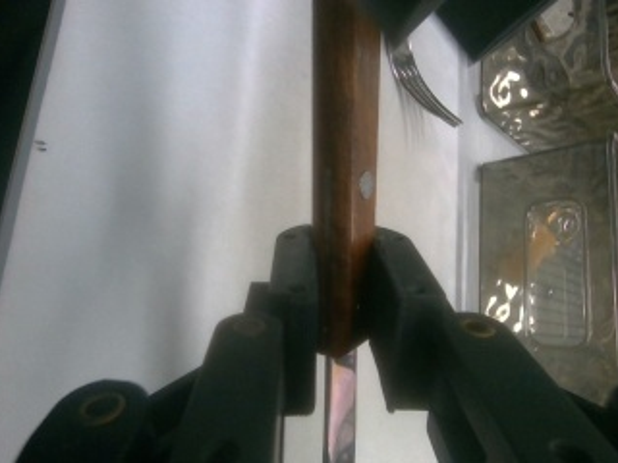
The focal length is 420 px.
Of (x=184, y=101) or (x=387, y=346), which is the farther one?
(x=184, y=101)

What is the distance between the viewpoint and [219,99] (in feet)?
0.487

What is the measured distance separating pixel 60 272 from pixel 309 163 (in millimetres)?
102

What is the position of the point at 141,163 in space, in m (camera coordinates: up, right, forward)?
(0.021, -0.051, 0.128)

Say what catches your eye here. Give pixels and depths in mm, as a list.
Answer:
- knife (342,145): 81 mm

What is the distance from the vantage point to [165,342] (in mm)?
128

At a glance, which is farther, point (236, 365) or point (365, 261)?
point (365, 261)

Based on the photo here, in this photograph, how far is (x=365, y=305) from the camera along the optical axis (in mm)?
94

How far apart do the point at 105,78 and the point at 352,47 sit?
8.4 cm

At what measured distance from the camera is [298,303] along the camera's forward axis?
76mm

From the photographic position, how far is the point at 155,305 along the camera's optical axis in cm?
12.7

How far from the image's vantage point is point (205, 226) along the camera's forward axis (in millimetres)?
141

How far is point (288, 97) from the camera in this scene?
171 millimetres

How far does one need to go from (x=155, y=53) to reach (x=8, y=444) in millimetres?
117

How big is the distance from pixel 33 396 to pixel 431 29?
0.876 ft

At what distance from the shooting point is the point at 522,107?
276 mm

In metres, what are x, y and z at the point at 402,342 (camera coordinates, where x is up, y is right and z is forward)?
(-0.020, 0.017, 0.075)

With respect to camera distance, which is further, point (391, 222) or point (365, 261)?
point (391, 222)
